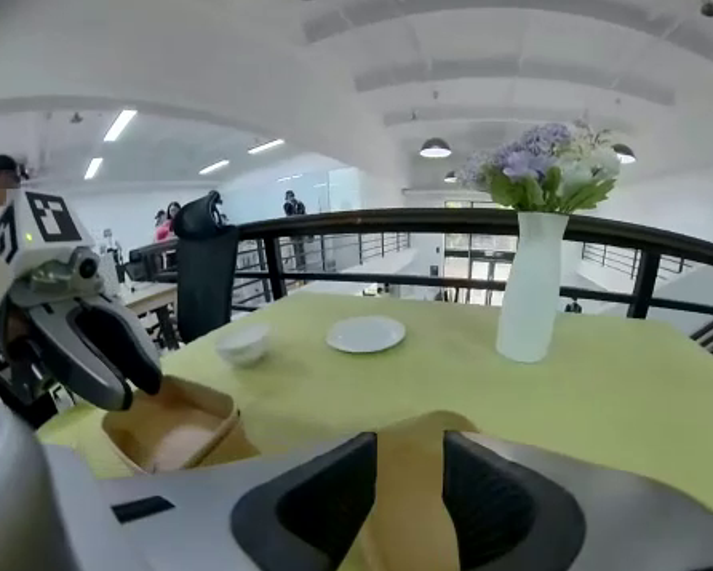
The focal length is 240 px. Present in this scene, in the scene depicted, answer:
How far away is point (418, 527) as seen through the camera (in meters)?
0.127

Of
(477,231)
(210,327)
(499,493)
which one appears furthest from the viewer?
(210,327)

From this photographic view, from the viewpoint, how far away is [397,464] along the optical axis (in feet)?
0.606

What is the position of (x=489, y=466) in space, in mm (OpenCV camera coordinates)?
(41, 60, 58)

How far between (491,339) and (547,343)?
0.109m

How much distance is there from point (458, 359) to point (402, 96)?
197.87 inches

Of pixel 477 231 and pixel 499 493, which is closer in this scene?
pixel 499 493

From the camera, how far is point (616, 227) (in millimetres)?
439

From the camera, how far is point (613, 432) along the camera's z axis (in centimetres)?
14.3

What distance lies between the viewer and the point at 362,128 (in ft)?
14.603

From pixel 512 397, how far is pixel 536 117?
5371mm

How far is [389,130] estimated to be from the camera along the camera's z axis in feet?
15.712

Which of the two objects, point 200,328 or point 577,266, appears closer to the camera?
point 200,328

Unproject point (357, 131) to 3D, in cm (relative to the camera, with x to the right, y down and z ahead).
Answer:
(-8.7, -297.1, 439.4)

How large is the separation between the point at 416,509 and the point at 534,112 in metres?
5.479

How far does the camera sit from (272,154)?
5.006 m

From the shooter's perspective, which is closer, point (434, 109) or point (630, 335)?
point (630, 335)

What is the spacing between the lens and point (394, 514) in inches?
5.52

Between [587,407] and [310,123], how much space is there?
4281mm

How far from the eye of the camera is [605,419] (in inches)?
6.43

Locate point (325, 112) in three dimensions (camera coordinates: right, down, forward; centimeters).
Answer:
(-60.1, -276.9, 358.6)

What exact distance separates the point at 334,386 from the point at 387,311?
0.964 ft

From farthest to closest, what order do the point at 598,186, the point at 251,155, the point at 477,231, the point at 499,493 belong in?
the point at 251,155, the point at 477,231, the point at 598,186, the point at 499,493
